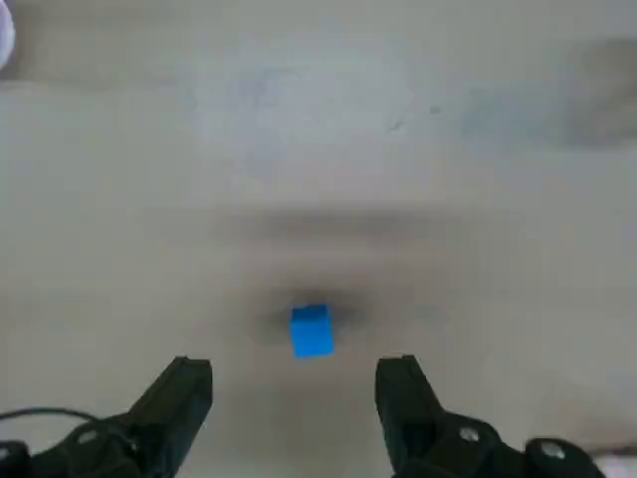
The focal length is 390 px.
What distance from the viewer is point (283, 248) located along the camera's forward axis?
36.3cm

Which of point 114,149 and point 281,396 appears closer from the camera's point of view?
point 114,149

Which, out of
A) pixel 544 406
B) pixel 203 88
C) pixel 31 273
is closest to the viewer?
pixel 203 88

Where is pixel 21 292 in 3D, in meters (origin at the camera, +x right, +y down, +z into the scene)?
(-0.293, 0.048, 0.372)

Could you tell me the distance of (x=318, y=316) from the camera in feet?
1.144

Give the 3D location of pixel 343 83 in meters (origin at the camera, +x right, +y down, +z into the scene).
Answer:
(0.019, -0.139, 0.333)

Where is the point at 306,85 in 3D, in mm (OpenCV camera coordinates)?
(-13, -137, 334)

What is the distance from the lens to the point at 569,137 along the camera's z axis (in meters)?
0.343

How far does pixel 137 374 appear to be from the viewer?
0.391 meters

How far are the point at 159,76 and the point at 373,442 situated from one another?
41.4cm

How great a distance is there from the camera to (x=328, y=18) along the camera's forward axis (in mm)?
323

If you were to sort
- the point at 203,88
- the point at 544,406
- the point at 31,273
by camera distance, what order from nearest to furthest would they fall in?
the point at 203,88
the point at 31,273
the point at 544,406

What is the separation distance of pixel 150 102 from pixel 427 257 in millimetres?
287

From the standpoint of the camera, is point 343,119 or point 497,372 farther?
point 497,372

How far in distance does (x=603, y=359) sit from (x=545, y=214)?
16.8 cm

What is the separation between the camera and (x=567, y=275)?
370 mm

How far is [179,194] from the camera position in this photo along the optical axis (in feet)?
1.158

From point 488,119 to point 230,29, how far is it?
237mm

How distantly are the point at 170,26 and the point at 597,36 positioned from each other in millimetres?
363

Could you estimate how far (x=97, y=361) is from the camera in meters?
0.388

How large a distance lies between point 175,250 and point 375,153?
0.207 m

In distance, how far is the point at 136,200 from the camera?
1.162ft

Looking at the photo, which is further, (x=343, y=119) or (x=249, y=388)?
(x=249, y=388)
